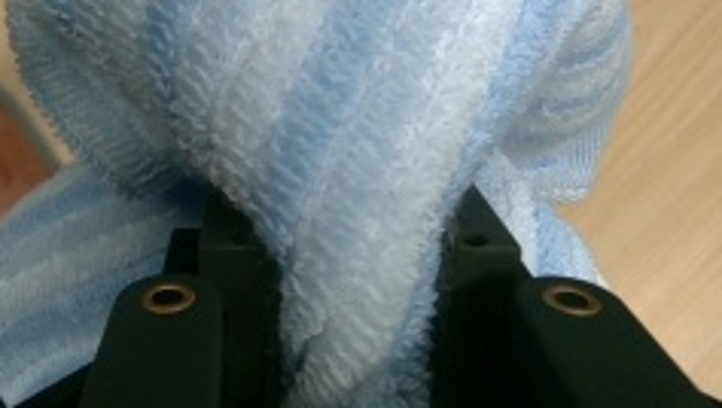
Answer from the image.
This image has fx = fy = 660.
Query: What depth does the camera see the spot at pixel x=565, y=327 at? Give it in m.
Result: 0.07 metres
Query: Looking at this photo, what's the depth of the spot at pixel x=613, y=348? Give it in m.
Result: 0.07 metres
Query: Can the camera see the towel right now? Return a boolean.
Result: True
